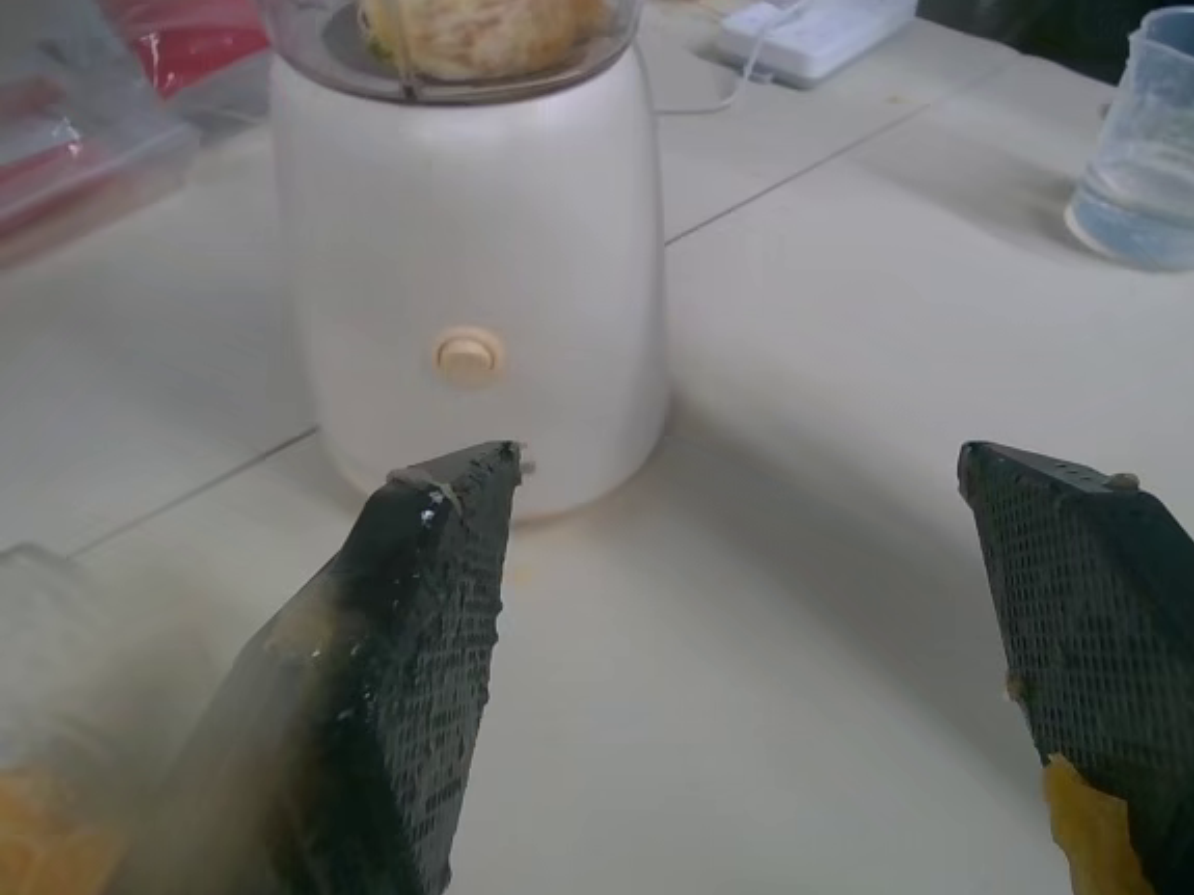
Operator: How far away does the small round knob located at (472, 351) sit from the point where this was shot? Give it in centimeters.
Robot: 24.3 centimeters
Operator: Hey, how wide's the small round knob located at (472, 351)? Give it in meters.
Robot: 0.020 meters
